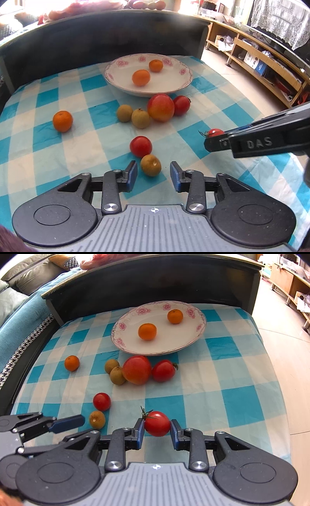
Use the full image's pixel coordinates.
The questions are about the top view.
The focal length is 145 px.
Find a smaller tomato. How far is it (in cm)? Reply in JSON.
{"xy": [181, 105], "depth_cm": 23.1}
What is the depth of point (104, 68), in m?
0.330
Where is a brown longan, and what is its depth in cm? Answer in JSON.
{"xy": [150, 165], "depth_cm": 15.8}
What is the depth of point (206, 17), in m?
1.178
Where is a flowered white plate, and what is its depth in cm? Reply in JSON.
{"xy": [116, 64], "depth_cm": 30.0}
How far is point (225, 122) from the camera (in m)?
0.244
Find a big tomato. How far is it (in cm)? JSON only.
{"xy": [161, 107], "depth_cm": 20.7}
